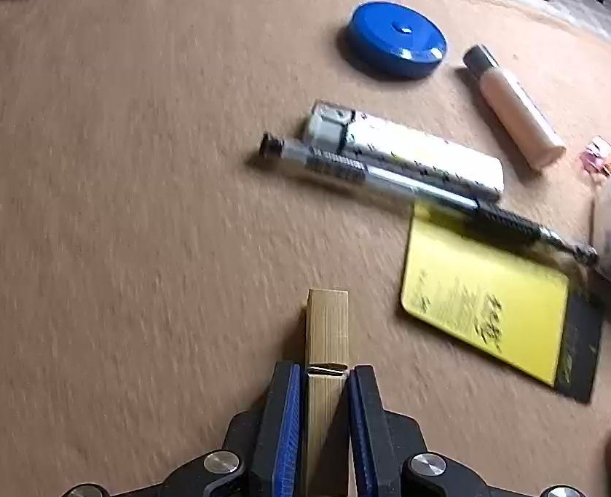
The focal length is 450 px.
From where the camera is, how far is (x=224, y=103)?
0.553 ft

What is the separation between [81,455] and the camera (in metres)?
0.105

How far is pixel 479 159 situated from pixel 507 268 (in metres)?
0.045

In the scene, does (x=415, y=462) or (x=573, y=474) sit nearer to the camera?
(x=415, y=462)

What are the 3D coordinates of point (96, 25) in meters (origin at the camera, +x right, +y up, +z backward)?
(-0.099, 0.105, -0.177)

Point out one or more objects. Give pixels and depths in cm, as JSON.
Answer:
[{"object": "pale wooden clothespin", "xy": [327, 343], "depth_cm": 12.3}]

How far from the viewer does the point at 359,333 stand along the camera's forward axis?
13.9cm

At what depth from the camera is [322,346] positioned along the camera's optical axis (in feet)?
0.403

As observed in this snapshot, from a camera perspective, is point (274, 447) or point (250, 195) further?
point (250, 195)

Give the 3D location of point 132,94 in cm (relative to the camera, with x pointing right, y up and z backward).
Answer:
(-6.9, 6.1, -16.2)

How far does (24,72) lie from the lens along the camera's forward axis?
0.517ft

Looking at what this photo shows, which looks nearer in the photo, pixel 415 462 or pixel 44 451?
pixel 415 462

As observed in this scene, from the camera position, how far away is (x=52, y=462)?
0.102 metres

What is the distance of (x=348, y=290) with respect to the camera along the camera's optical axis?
5.68 inches

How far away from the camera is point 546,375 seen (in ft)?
0.472

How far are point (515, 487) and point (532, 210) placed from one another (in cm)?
11.6

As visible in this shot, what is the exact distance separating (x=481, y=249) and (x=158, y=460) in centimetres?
13.4

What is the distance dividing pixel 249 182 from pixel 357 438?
0.095m
